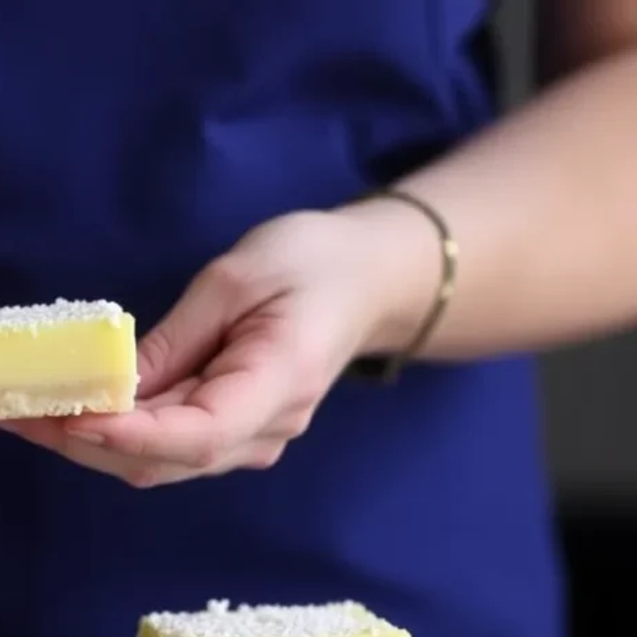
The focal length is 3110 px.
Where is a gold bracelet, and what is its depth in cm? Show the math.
Location: (439, 301)
Opposite edges: (397, 380), (431, 205)
Size in the image = √((431 - 397)² + (380 - 205)²) = 178 px
Physical size ≈ 4.9 cm
Depth = focal length · physical size / size in the image = 3110 · 4.9 / 178 = 85.6 cm
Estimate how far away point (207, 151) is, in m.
0.884
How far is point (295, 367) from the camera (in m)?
0.786
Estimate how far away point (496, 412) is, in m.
0.923
